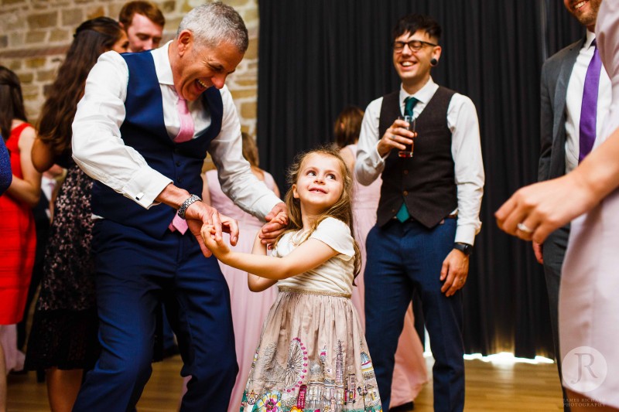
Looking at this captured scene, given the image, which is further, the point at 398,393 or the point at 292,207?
the point at 398,393

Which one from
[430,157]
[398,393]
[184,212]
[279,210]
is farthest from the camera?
[398,393]

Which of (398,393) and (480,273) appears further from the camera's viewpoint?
(480,273)

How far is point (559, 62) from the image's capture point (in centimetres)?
231

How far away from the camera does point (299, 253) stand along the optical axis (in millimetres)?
1876

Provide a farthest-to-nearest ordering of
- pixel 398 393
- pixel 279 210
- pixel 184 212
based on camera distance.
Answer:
pixel 398 393
pixel 279 210
pixel 184 212

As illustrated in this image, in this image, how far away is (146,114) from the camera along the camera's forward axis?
1.87m

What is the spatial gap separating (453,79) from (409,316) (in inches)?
84.0

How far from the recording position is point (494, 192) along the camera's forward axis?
4.71 m

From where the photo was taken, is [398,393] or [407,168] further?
[398,393]

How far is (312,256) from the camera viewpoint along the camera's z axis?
1.90 metres

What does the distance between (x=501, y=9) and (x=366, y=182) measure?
293 centimetres

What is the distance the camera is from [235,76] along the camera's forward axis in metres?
5.50

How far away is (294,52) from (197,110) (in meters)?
3.43

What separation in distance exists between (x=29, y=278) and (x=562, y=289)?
7.39 ft

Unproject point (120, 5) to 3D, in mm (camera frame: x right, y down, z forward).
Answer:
(-1840, -1949, 5734)

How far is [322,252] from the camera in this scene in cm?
192

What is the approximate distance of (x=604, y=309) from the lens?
0.91m

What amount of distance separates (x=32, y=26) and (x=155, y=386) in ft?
13.4

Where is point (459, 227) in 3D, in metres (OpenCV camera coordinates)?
(0.62, 0.09, 2.43)

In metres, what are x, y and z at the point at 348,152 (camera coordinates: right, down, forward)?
(0.24, -0.32, 3.58)

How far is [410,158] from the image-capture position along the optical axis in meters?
2.52

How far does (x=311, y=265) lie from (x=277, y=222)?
8.3 inches
